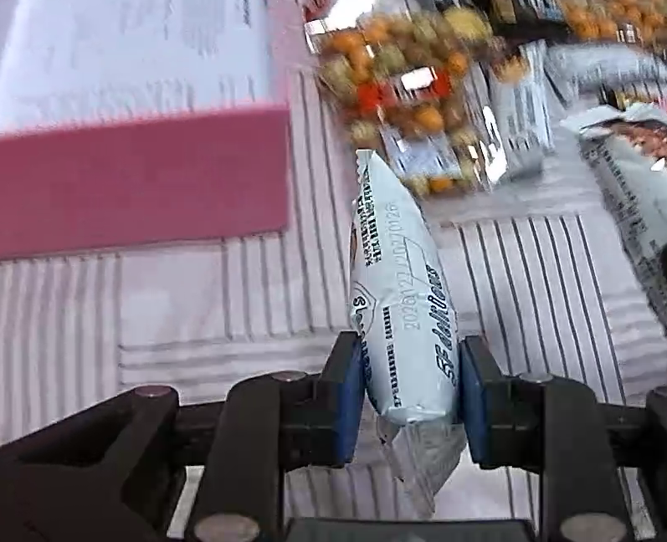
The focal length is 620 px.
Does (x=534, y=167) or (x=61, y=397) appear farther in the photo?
(x=534, y=167)

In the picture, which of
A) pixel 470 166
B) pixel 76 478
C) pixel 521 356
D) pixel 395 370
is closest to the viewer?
pixel 76 478

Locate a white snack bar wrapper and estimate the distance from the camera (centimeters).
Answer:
[398,306], 14.7 centimeters

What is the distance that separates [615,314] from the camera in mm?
334

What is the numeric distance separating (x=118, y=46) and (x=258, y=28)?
0.333 ft

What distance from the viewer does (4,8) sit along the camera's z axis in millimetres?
390

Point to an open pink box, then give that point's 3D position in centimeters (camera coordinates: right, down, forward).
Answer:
[105,188], at (-10.9, -3.7, 28.3)

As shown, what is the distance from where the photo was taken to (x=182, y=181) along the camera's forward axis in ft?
0.939

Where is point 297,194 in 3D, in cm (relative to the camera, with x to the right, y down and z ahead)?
(-2.1, -4.4, 35.9)

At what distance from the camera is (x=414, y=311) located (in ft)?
0.477

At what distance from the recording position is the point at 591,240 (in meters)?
0.354

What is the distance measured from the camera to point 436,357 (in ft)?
0.452

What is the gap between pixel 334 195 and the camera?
0.360m

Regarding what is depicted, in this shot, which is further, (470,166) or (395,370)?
(470,166)

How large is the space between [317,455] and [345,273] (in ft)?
0.756

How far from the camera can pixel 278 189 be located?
12.07 inches

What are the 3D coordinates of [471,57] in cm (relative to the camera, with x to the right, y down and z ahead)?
(9.3, -14.6, 40.1)

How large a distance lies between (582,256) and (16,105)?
37.9 centimetres

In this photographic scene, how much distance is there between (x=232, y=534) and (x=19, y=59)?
16.93 inches
